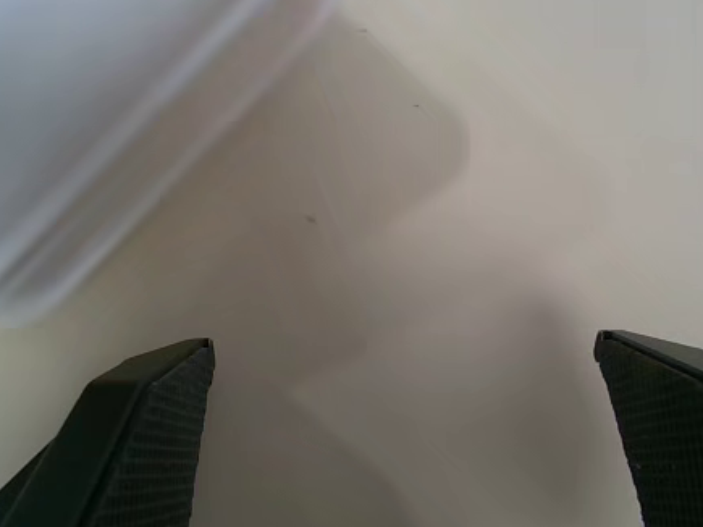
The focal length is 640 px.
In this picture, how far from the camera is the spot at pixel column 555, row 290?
around 12.4 centimeters
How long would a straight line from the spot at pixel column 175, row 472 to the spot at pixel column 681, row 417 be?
around 6.3 centimeters
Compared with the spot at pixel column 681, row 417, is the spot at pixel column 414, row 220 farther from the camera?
yes
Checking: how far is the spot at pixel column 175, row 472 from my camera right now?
around 8.0 centimeters
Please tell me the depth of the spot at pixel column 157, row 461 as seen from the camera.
around 7.4 centimeters
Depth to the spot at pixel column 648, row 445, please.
around 8.4 centimeters
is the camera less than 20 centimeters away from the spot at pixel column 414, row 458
yes
